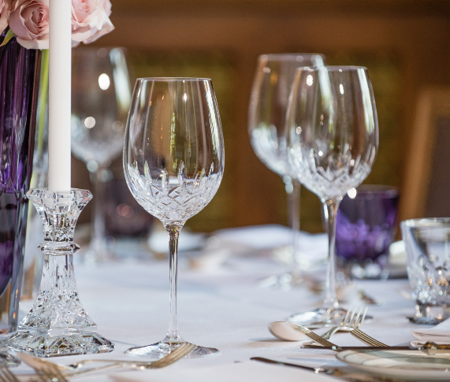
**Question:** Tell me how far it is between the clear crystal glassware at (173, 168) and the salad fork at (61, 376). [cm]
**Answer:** Roughly 19.9 centimetres.

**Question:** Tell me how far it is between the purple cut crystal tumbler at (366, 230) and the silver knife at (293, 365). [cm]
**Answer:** Roughly 47.7 centimetres.

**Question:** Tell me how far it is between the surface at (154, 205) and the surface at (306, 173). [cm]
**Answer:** Roughly 21.9 centimetres.

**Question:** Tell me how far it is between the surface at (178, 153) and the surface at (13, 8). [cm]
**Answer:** Roughly 19.2 centimetres.

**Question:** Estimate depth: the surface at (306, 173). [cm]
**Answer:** Roughly 106.9 centimetres.

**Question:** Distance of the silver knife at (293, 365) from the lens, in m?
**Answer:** Roughly 0.847 metres.

